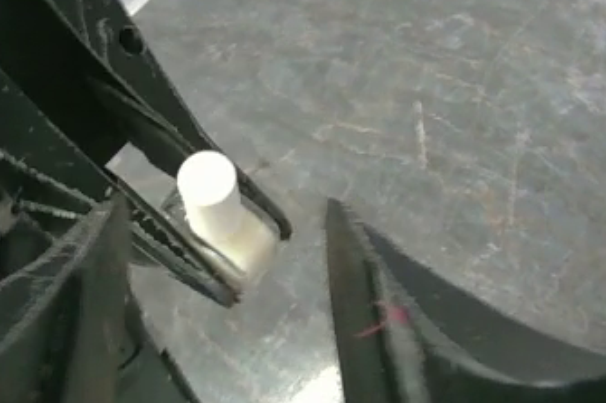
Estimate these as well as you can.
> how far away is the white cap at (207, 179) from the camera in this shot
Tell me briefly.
Close to 190 millimetres.
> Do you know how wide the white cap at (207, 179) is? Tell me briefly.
Around 14 millimetres, I'd say.
